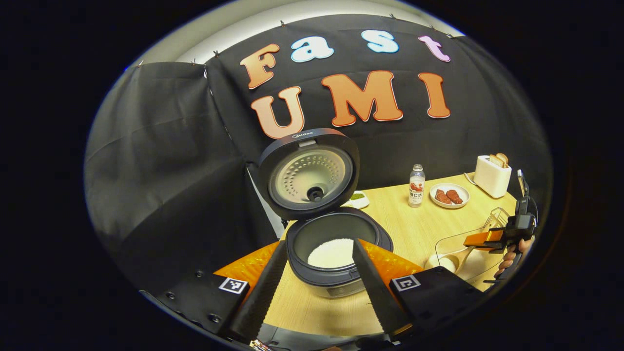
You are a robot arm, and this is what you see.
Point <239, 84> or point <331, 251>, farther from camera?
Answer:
point <239, 84>
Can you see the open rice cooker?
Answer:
Yes.
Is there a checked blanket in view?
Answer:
No.
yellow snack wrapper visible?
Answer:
No.
